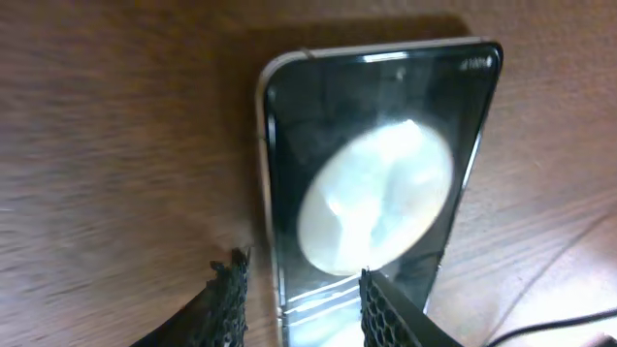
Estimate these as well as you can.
Looking at this photo, what's the depth of the spot at pixel (492,199), in m? A rough figure will do. Number only. 0.14
At what distance from the camera does the spot at pixel (337,199) appear, in m? A rough figure will do. Number only. 0.09
Between the spot at pixel (460,295) and the spot at pixel (52,199), which is further from where the shot was taken? spot at pixel (460,295)
Please tell me the depth of the spot at pixel (333,73) as seen from the camera. Measure in m. A rough figure will do. Number only. 0.07
For this image, is the spot at pixel (363,88) less than 0.041 m away from the camera? nope
In three-dimensional space, how far apart are the spot at pixel (337,199) and the spot at pixel (460,295), in m? A rough figure will do. Number only. 0.13
Distance of the spot at pixel (333,73) relative to the spot at pixel (363,88), in m? A rough figure will do. Number only. 0.01
